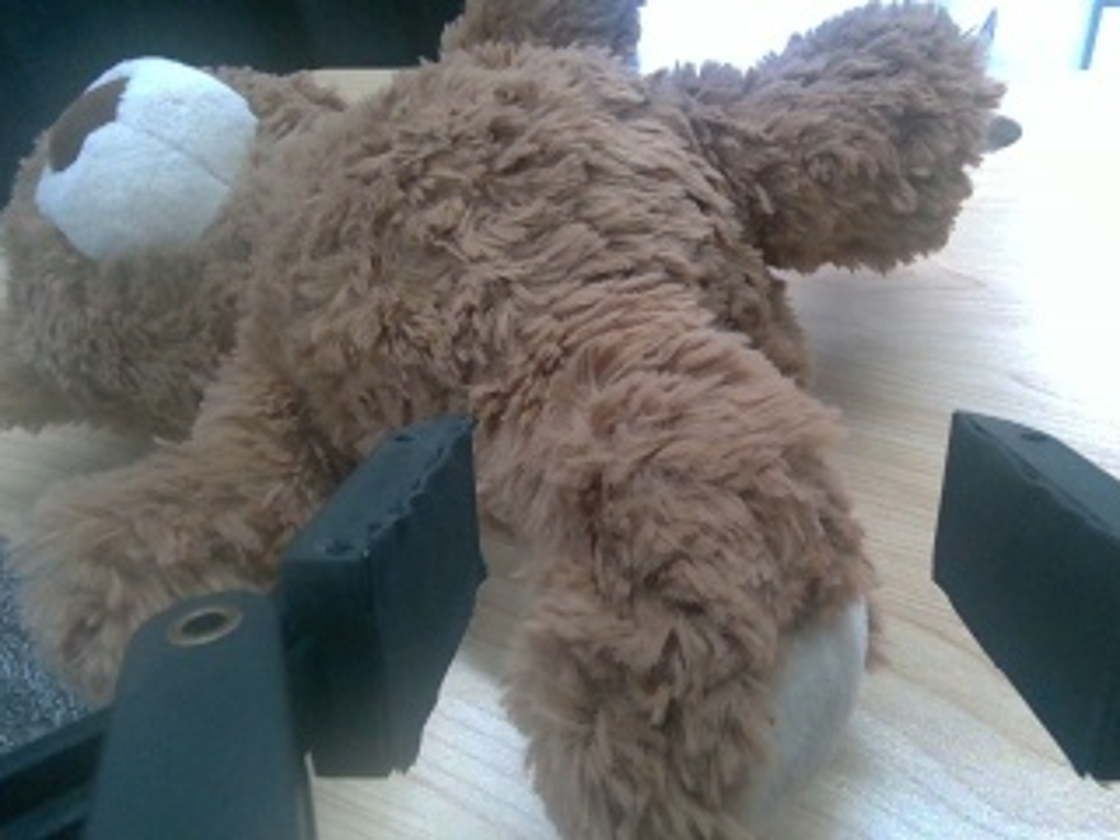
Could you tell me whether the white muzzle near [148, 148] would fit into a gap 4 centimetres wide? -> No.
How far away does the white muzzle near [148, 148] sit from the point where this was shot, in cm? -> That's 22.1 centimetres.
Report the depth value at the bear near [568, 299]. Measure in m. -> Approximately 0.171 metres.
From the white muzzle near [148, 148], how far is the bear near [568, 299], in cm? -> Somewhere around 14.7 centimetres.
